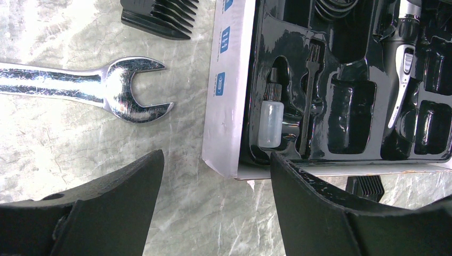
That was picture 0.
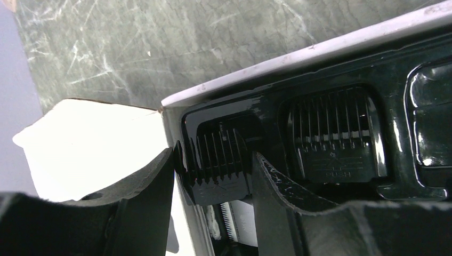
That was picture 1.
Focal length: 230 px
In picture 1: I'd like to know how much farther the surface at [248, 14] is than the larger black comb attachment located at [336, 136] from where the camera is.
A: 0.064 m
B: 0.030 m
A
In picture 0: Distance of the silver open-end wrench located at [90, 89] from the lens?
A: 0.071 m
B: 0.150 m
B
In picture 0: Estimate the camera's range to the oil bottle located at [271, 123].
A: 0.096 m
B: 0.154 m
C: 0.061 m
B
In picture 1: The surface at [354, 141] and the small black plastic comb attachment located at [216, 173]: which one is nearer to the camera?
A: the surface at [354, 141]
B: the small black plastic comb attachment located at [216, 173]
A
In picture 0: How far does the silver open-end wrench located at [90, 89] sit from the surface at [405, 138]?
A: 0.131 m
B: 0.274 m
B
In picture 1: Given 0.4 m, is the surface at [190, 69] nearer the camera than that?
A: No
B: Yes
B
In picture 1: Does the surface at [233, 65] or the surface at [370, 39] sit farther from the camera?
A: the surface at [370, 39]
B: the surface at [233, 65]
B
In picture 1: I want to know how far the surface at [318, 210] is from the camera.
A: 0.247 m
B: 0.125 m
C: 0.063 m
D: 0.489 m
C
